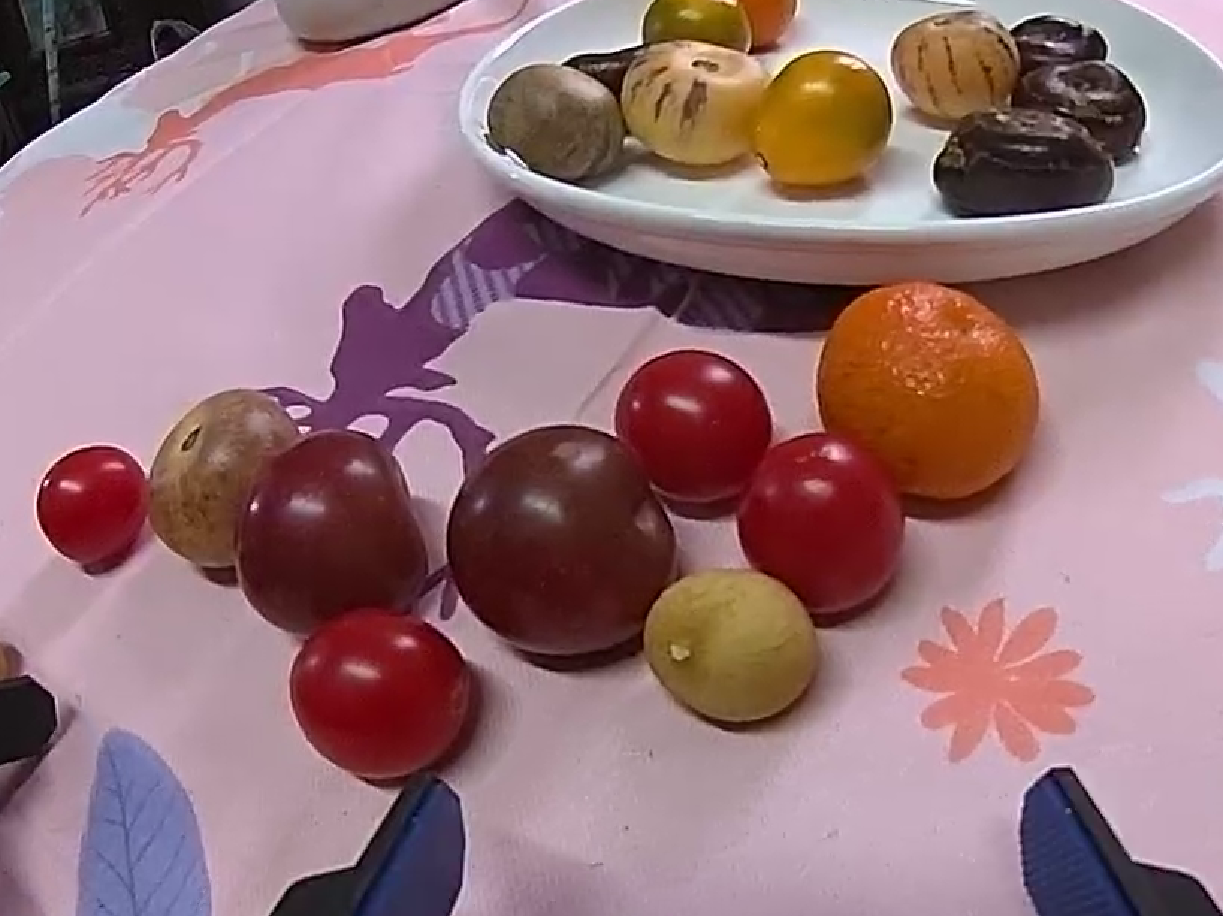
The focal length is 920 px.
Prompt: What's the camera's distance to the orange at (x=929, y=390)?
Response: 16.4 cm

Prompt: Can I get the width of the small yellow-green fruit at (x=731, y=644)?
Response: 2.8 cm

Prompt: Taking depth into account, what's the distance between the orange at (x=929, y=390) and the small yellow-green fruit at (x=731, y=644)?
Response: 6.1 cm

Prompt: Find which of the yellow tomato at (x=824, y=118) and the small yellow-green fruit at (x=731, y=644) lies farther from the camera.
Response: the yellow tomato

